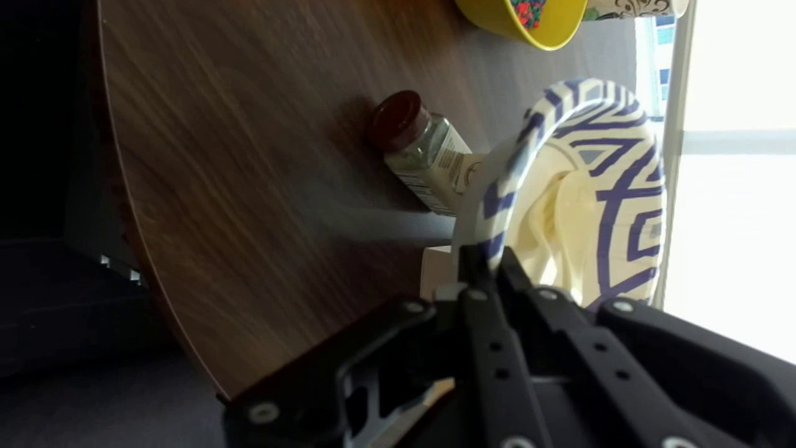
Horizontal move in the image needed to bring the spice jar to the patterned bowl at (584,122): right.
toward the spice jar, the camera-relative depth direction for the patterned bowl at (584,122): farther
